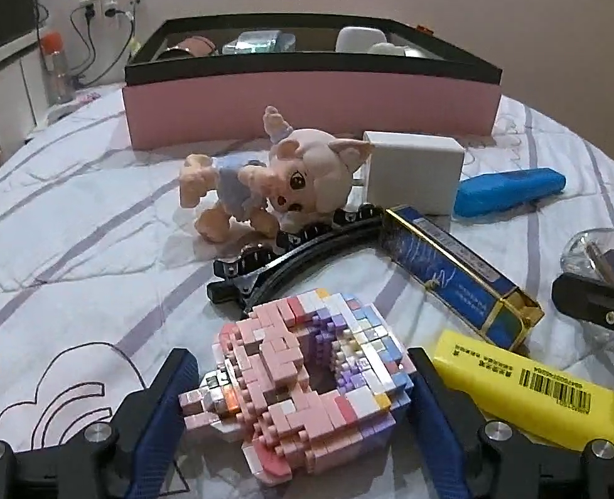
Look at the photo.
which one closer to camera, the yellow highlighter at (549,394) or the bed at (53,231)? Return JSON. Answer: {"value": "yellow highlighter"}
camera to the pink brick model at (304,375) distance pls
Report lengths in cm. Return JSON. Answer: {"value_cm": 9.1}
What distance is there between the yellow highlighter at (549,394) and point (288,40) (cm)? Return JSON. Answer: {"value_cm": 41.0}
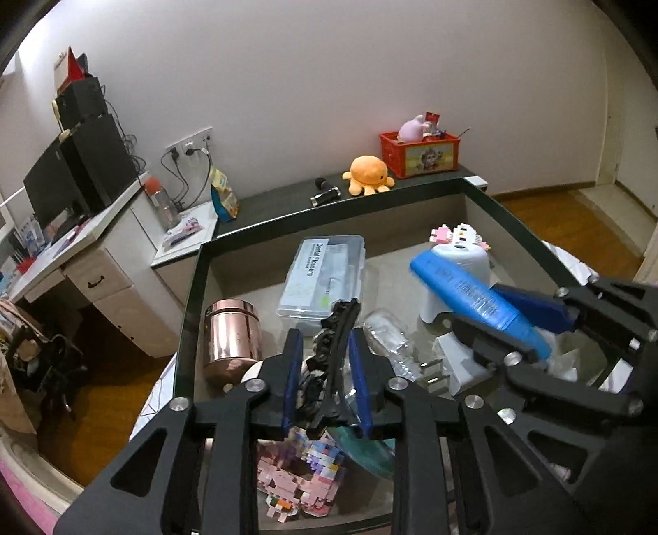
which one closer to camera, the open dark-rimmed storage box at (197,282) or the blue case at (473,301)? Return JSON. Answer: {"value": "blue case"}
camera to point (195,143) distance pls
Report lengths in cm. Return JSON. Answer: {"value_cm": 92.1}
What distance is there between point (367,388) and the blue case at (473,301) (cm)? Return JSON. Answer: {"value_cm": 8.0}
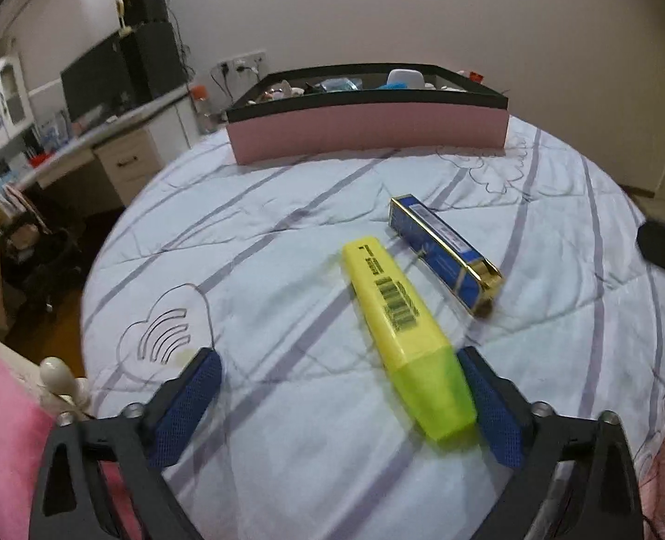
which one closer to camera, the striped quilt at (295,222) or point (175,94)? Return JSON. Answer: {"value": "striped quilt at (295,222)"}
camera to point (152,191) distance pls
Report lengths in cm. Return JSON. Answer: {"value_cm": 24.5}
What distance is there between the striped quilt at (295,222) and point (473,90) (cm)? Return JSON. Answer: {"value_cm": 28.7}
